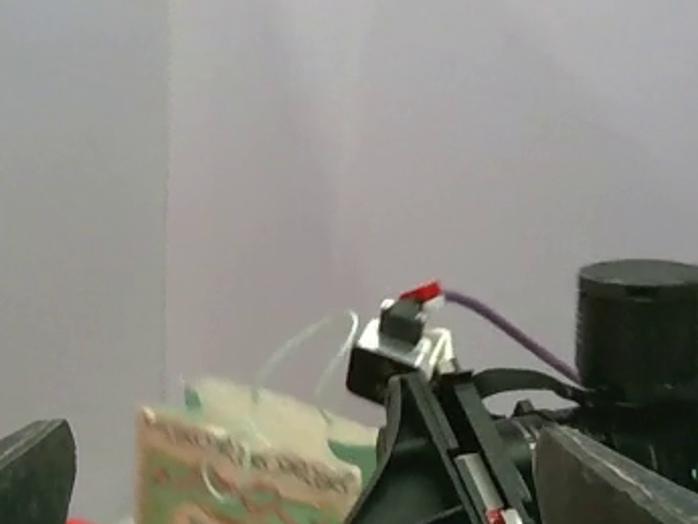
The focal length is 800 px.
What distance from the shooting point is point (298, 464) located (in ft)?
1.876

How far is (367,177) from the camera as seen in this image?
0.821m

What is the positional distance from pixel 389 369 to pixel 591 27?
424mm

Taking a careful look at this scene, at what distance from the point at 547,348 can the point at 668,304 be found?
1.352 feet

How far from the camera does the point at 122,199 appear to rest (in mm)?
894

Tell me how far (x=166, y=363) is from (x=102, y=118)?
31.4 centimetres

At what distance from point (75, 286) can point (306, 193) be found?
0.888 feet

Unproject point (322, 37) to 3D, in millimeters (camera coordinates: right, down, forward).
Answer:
(-28, -224, 825)

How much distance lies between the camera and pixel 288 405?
2.148 feet

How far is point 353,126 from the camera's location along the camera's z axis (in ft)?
2.691

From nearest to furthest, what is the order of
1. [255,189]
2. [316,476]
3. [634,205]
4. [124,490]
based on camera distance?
[316,476], [634,205], [255,189], [124,490]

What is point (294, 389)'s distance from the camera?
89.8 centimetres

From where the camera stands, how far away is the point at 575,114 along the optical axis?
2.342 feet

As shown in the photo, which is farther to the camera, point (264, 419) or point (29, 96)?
point (29, 96)

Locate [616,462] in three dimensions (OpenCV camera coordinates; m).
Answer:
(0.041, 0.030, 0.120)

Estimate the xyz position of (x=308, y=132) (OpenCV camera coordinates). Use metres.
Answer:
(-0.043, -0.133, 0.848)

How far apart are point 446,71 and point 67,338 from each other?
1.591 ft

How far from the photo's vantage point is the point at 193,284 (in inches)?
37.43

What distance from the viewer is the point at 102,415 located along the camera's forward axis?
3.011 ft

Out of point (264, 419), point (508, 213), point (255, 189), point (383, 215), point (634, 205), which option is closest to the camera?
point (264, 419)

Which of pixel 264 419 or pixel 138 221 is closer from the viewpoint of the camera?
pixel 264 419

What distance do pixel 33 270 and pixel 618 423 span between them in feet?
2.076

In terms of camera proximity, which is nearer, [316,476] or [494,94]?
[316,476]
